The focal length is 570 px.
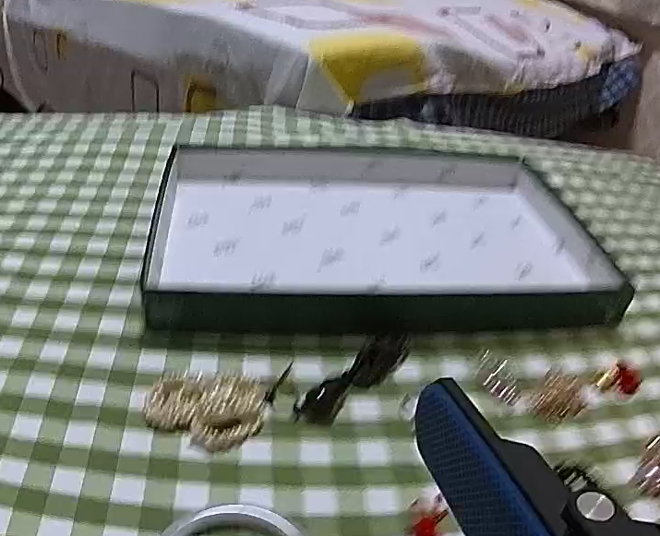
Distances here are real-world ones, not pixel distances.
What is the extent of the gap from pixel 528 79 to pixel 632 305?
0.829m

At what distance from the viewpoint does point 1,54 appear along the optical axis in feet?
5.027

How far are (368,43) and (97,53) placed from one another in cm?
62.2

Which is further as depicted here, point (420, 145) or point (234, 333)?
point (420, 145)

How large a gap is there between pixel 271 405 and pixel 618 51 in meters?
1.673

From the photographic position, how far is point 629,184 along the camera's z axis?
23.86 inches

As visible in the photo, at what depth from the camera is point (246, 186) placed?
0.488 meters

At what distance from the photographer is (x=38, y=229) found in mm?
398

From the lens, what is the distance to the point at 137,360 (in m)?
0.303

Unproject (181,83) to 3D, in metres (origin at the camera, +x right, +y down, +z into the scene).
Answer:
(-0.236, -0.303, 0.874)

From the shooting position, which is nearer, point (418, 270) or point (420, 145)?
point (418, 270)

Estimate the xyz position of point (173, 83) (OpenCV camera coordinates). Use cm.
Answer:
(-25.5, -31.0, 89.2)

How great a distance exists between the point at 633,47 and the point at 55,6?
5.568ft

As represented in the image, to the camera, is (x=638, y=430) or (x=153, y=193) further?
(x=153, y=193)

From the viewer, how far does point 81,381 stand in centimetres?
28.2

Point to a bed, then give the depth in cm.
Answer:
[276, 39], 71.3 cm

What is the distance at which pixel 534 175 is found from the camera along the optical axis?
1.658 ft

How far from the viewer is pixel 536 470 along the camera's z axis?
8.9 cm
